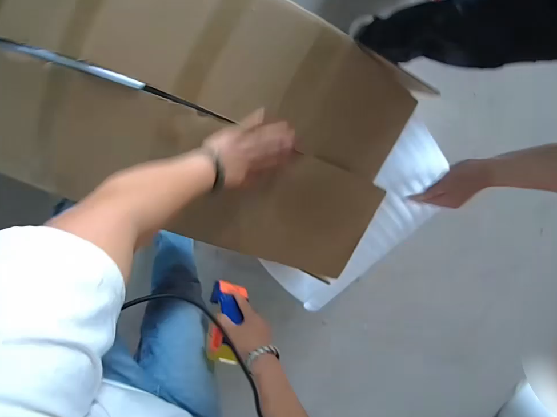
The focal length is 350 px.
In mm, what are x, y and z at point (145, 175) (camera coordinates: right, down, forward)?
(-134, -34, 335)

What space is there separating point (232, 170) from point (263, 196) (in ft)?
0.307

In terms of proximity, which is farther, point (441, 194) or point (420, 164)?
point (420, 164)

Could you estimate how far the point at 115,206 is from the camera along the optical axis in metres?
0.278

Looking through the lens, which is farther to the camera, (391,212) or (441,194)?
(391,212)

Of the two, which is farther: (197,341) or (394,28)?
(394,28)

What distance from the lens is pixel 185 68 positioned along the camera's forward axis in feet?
1.573

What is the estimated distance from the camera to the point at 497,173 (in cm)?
47.6

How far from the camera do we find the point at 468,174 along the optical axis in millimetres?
504

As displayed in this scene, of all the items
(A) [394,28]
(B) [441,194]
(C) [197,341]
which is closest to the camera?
(B) [441,194]

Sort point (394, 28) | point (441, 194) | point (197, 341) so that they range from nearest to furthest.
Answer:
point (441, 194)
point (197, 341)
point (394, 28)

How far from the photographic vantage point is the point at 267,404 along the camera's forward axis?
17.14 inches

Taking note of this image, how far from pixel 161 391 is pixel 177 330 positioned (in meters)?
0.160

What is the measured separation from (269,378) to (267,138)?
363 mm

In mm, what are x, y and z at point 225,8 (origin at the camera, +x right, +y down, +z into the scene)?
(-82, -292, 451)

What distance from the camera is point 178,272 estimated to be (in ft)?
2.540

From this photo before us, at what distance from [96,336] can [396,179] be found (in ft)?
2.464

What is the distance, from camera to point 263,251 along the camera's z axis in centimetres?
65.7

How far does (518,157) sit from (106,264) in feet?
1.809

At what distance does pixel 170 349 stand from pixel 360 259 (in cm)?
52.9

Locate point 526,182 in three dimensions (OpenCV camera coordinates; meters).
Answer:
(0.386, -0.047, 0.452)

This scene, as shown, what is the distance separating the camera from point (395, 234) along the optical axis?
2.902 ft

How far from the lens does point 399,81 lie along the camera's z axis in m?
0.594
